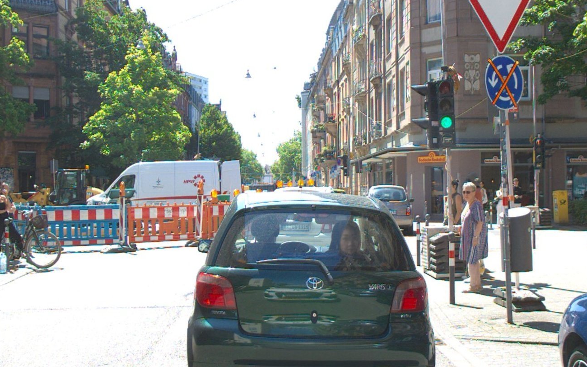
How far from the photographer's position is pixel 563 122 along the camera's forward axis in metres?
33.2

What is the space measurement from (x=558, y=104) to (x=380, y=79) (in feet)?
42.1

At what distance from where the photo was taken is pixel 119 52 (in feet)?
146

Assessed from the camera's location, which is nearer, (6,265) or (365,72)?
(6,265)

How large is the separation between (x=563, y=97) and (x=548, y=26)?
735 cm

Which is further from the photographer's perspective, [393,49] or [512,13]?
[393,49]

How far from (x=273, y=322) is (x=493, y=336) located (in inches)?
168

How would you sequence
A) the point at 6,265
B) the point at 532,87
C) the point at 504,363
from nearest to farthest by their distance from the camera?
the point at 504,363 → the point at 6,265 → the point at 532,87

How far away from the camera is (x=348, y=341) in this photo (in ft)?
14.4

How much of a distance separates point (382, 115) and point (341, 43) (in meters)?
25.9

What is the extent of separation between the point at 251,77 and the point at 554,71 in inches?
1025

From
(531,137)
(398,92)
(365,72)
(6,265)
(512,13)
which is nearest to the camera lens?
(512,13)

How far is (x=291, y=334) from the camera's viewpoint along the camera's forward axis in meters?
4.40

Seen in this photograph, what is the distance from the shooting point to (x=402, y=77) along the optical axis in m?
38.2

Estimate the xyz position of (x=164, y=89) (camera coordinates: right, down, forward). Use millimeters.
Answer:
(-7993, -5519, 45143)

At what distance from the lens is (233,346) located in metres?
4.45

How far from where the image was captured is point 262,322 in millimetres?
4370

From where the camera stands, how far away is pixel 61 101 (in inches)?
1816

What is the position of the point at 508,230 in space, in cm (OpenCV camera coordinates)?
(741, 154, 2518)

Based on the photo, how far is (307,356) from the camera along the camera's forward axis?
4229 millimetres

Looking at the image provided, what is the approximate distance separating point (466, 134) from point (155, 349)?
27820 millimetres

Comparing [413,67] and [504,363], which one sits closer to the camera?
[504,363]

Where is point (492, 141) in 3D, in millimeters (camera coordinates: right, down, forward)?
(8995, -1808, 33134)
